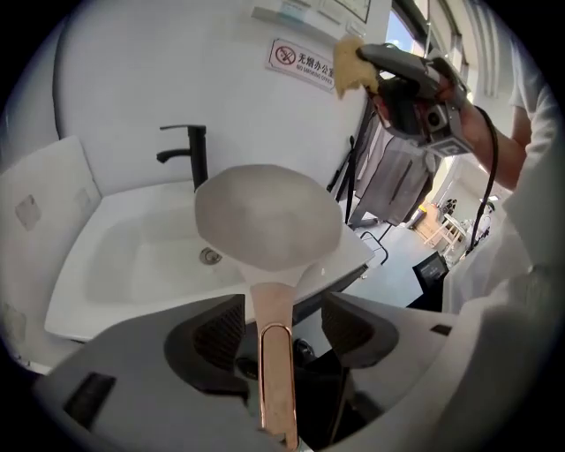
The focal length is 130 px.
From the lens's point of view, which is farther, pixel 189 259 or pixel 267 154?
pixel 267 154

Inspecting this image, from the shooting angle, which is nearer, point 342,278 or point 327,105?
point 342,278

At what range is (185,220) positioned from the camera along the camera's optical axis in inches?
12.20

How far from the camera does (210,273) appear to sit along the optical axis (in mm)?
300

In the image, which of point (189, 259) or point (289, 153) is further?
point (289, 153)

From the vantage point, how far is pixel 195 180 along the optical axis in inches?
12.21

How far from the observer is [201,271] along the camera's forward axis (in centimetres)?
29.9

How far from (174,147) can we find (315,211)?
446 millimetres

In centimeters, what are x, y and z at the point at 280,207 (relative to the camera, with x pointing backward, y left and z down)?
(-36.6, 0.9, -5.4)

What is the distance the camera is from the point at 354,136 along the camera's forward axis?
462mm

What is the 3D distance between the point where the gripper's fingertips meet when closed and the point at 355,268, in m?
0.20

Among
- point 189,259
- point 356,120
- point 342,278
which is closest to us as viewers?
point 342,278

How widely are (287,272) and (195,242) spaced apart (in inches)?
12.81

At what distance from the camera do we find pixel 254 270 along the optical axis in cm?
17.2

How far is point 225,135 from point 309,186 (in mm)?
296

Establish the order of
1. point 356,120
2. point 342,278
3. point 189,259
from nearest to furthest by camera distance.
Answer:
point 342,278
point 189,259
point 356,120

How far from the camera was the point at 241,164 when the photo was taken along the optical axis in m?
0.41

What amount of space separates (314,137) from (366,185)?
1.461 feet

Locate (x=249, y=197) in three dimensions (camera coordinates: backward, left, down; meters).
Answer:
(-0.342, 0.091, -0.077)

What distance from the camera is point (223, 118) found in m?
0.30

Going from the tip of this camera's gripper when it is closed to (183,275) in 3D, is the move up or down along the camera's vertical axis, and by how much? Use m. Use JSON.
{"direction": "down", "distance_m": 0.073}

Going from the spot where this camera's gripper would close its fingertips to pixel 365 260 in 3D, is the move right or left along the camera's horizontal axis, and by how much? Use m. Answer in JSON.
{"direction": "right", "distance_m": 0.178}

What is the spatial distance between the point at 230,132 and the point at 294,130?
0.21m

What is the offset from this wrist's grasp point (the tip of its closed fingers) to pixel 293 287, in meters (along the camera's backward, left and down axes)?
(-0.074, -0.006, 0.036)

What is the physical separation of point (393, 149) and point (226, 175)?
2.435ft

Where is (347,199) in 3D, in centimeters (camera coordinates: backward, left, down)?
(-60.9, -31.2, -13.4)

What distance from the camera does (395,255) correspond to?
1.39 m
